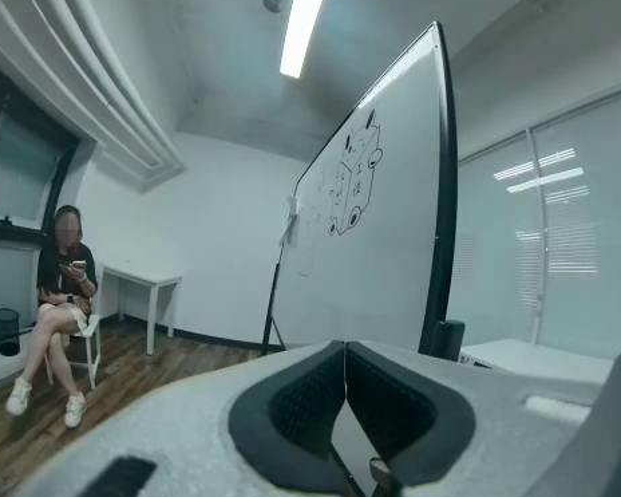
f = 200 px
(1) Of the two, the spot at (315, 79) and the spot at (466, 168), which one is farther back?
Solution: spot at (315, 79)
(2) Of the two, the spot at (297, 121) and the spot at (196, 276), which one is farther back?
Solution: spot at (297, 121)
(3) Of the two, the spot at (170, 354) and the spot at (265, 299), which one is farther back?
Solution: spot at (265, 299)
